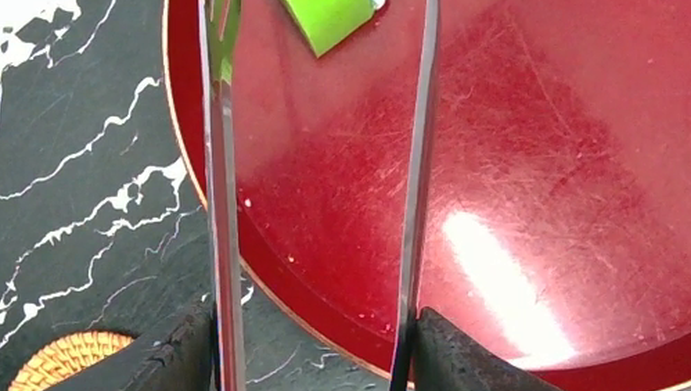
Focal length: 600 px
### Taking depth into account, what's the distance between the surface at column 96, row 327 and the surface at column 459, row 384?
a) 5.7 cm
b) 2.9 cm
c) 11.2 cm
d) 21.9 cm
d)

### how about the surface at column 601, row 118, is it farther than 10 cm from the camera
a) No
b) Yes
b)

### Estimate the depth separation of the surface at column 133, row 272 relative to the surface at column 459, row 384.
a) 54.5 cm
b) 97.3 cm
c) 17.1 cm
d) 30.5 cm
c)

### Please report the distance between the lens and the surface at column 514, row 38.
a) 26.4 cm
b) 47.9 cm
a)

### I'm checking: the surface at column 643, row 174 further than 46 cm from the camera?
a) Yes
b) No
b)

